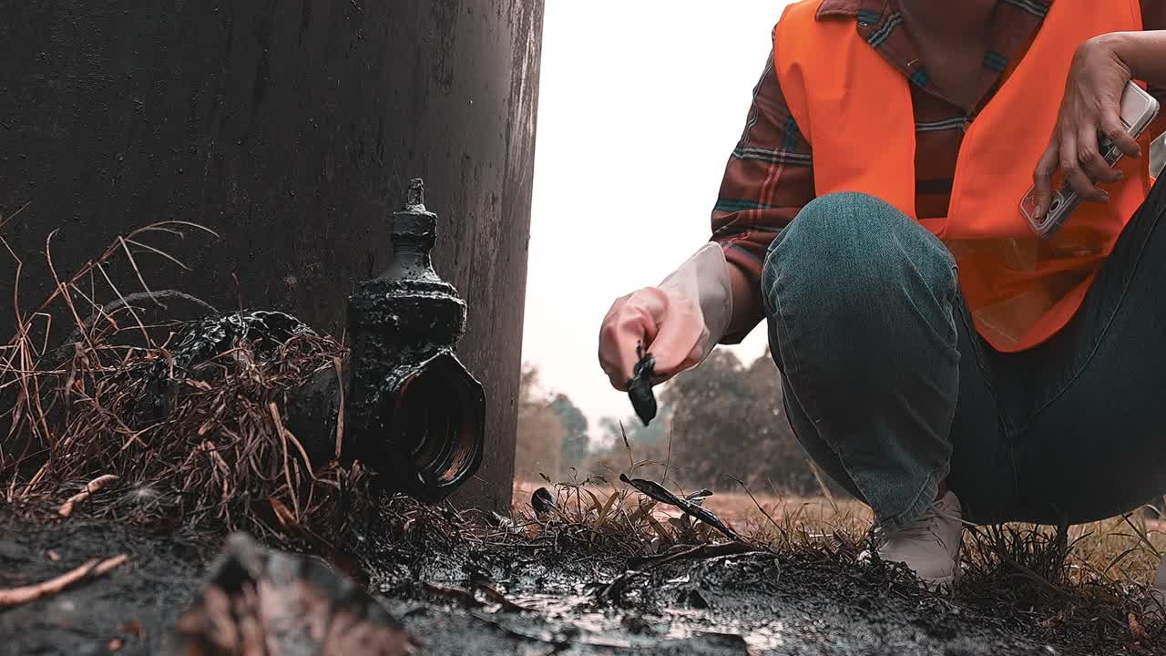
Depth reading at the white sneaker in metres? 1.24
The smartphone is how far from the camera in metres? 1.21
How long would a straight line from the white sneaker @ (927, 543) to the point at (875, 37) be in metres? 0.51
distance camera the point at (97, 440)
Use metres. 1.08
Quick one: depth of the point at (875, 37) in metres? 1.35
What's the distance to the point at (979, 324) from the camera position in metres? 1.37
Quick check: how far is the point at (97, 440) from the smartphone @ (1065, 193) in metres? 0.87
